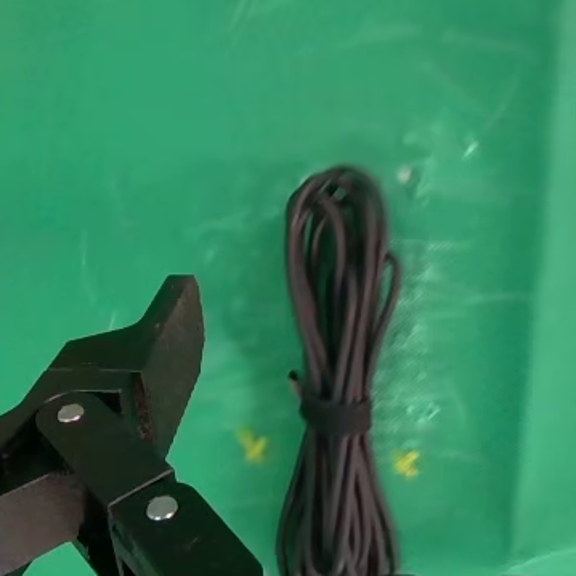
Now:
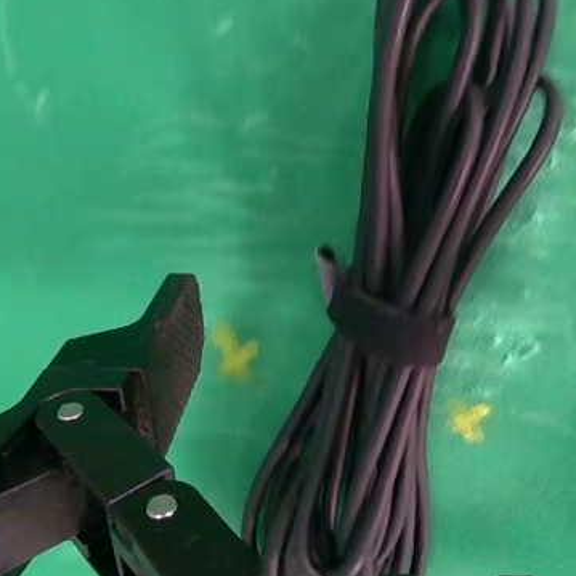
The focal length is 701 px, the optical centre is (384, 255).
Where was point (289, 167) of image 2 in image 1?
[263, 327]
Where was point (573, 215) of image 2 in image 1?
[438, 322]
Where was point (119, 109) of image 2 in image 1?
hidden
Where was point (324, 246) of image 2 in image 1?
[291, 371]
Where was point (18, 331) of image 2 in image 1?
hidden
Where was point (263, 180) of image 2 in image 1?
[250, 338]
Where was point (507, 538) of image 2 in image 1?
[450, 538]
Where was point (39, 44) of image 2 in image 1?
[109, 285]
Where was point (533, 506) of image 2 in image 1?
[461, 513]
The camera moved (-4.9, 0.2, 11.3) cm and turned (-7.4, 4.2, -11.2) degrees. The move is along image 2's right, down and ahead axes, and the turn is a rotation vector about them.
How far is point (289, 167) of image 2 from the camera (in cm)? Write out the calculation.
In image 1: (263, 327)
Lens distortion: small
Without the rotation = (263, 327) rotated by (7.4, -4.2, 11.2) degrees = (207, 207)
Disparity in x = 207 - 289 = -82 px
Pixels from centre = 207 - 384 = -177 px
Depth = (focal length * move right - pixels from centre * move ahead) / disparity = (701 * (-4.9) - (-177) * 11.3) / (-82) = (-3434.9 - (-2000.1)) / (-82) = -1434.8 / (-82) = 17.5 cm
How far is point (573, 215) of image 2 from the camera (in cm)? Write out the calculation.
In image 1: (438, 322)
Lens distortion: small
Without the rotation = (438, 322) rotated by (7.4, -4.2, 11.2) degrees = (381, 236)
Disparity in x = 381 - 573 = -192 px
Pixels from centre = 381 - 384 = -3 px
Depth = (focal length * move right - pixels from centre * move ahead) / disparity = (701 * (-4.9) - (-3) * 11.3) / (-192) = (-3434.9 - (-33.9)) / (-192) = -3401 / (-192) = 17.7 cm
